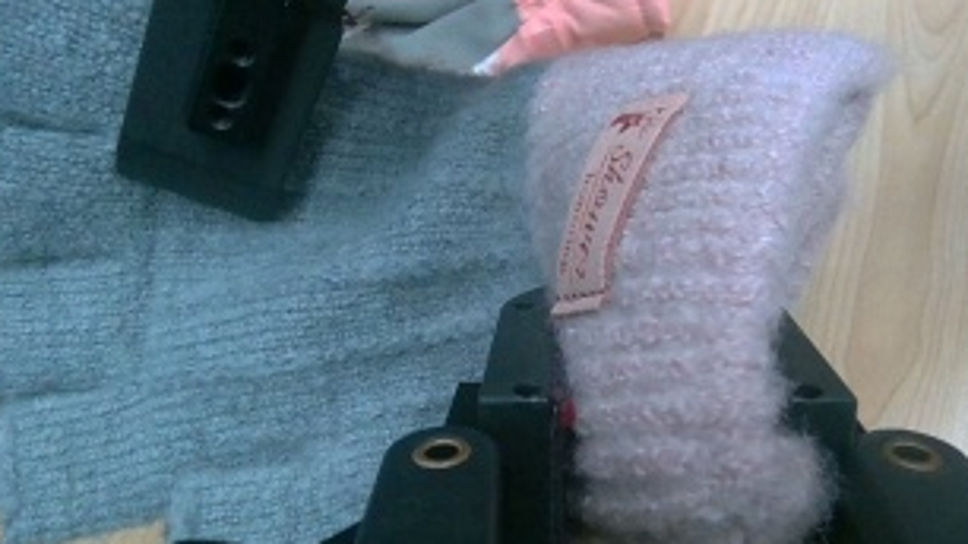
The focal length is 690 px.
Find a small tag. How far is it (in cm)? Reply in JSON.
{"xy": [612, 172], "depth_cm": 8.7}
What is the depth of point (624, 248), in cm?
8.4
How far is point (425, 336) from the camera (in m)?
0.120
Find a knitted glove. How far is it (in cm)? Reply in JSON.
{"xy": [216, 352], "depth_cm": 12.2}
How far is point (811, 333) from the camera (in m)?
0.242
